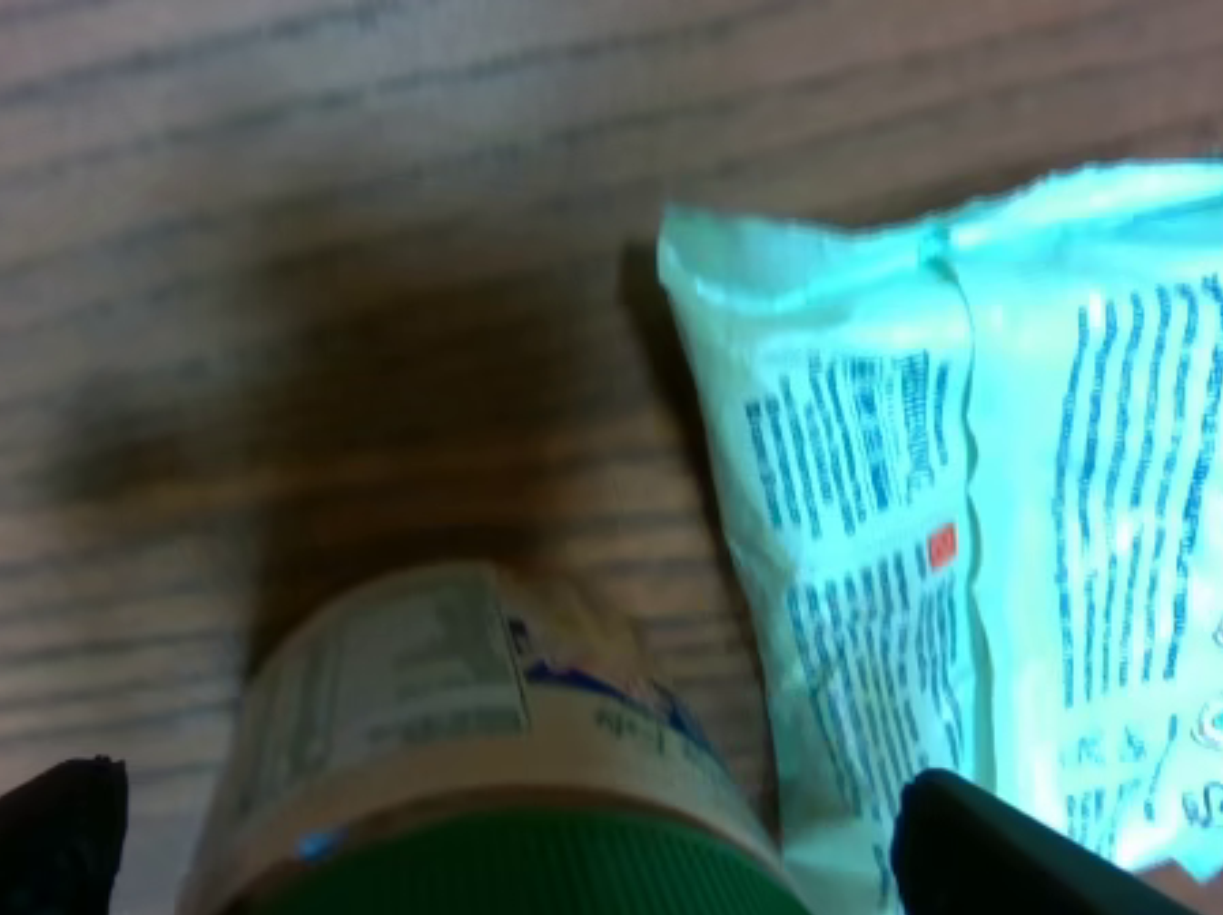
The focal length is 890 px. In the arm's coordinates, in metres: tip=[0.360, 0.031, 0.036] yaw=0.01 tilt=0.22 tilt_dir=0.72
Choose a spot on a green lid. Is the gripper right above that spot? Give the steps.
Green lid: at (513, 894)
Spot straight below the gripper: (469, 639)
Error right in the image ≈ -0.005 m (as if seen from straight overhead; perspective puts the point's pixel right of the landing spot)
Error up in the image ≈ 0.015 m (as if seen from straight overhead; perspective puts the point's pixel below the landing spot)
Image right, in the arm's axes = (cos(yaw), sin(yaw)) = (cos(0.01), sin(0.01)) = (1.000, 0.010)
Image up, in the arm's axes = (-sin(yaw), cos(yaw)) = (-0.010, 1.000)
Move = error right · image right + error up · image up = -0.005 · (1.000, 0.010) + 0.015 · (-0.010, 1.000) = (-0.005, 0.015) m
Goal = tip + move = (0.360, 0.031) + (-0.005, 0.015) = (0.355, 0.046) m
Distance to move = √((-0.005)² + 0.015²) = 0.016 m
Lined up (within 0.02 m)? 0.016 < 0.02, so yes
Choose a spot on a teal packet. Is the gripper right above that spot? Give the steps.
Teal packet: at (1003, 377)
Spot straight below the gripper: (469, 639)
Error right in the image ≈ 0.061 m
Error up in the image ≈ 0.043 m
Image right, in the arm's axes = (cos(yaw), sin(yaw)) = (cos(0.01), sin(0.01)) = (1.000, 0.010)
Image up, in the arm's axes = (-sin(yaw), cos(yaw)) = (-0.010, 1.000)
Move = error right · image right + error up · image up = 0.061 · (1.000, 0.010) + 0.043 · (-0.010, 1.000) = (0.061, 0.044) m
Goal = tip + move = (0.360, 0.031) + (0.061, 0.044) = (0.421, 0.075) m
Distance to move = √(0.061² + 0.044²) = 0.075 m
Lined up (within 0.02 m)? 0.075 ≥ 0.02, so no
